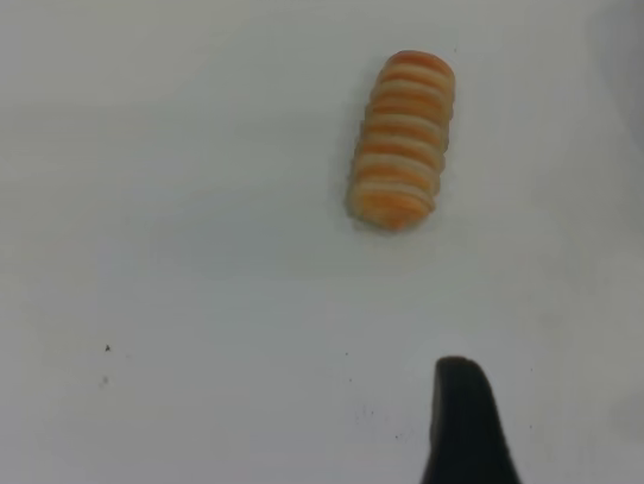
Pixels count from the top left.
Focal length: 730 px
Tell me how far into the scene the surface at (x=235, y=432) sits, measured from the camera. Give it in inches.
around 18.0 inches
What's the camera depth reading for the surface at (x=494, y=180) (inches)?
around 21.9 inches
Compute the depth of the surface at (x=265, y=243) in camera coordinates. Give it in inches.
around 20.3 inches
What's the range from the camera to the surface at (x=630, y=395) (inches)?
around 19.3 inches
